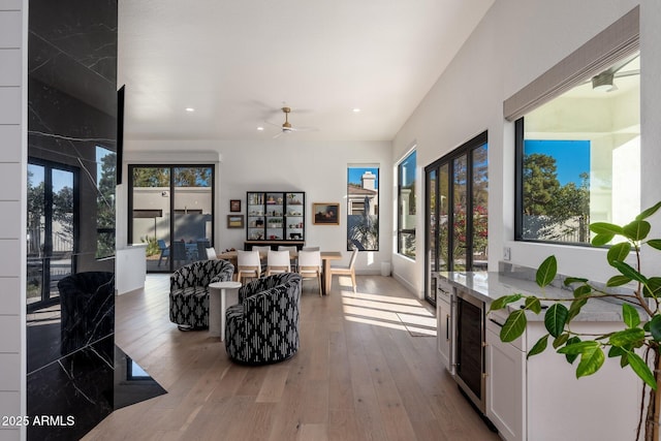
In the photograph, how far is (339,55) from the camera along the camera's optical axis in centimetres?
428

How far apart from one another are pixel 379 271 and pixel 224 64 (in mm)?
5938

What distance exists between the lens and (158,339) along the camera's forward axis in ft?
13.5

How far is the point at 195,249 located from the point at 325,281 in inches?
159

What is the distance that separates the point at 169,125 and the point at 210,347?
17.5ft

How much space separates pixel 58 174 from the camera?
81.5 inches

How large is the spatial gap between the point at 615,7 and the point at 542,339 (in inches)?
74.4

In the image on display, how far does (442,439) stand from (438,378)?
34.3 inches

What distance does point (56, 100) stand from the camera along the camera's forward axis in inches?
80.7

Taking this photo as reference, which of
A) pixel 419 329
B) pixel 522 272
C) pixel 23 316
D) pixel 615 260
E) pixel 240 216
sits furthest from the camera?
pixel 240 216

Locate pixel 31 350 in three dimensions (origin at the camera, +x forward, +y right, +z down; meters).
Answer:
(1.92, -1.57, 0.68)

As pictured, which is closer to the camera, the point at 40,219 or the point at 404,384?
the point at 40,219

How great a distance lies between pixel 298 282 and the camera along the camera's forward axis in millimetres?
3654

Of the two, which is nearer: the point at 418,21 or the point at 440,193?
the point at 418,21

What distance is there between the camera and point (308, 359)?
3.46m

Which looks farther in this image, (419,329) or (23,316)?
(419,329)

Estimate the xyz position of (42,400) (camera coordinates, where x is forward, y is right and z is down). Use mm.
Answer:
(1974, -1559, 974)

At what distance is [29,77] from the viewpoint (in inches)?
74.4

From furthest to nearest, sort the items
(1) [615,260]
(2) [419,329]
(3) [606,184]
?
(2) [419,329] > (3) [606,184] > (1) [615,260]

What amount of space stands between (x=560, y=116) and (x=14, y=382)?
147 inches

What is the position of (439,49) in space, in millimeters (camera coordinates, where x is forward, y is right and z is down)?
(4160, 1245, -1959)

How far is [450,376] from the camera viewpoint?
306 centimetres

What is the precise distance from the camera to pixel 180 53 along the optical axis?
4.26 metres
